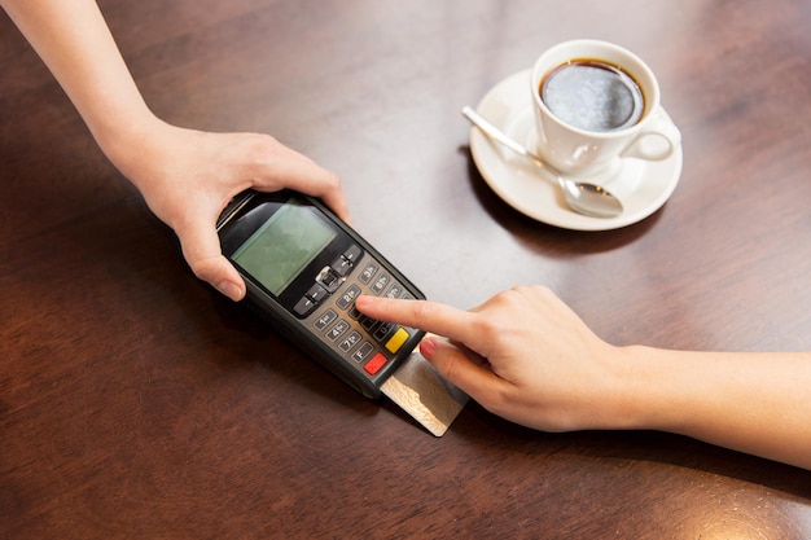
**Tell me how long the metal spoon seen at [569, 187] is, end to end. Answer in inches.**
5.0

**width of the white coffee cup seen at [587, 137]? Answer in inches.**
3.6

**Give your best guess for how wide the white saucer seen at [543, 189] is. Answer in inches.**
5.5

**The metal spoon seen at [569, 187] is how far from the white saucer seen at [543, 189]? Answer in inches.**
0.7

**Find the distance between the white saucer seen at [543, 189] and the camera. Answer in inches.**
26.7

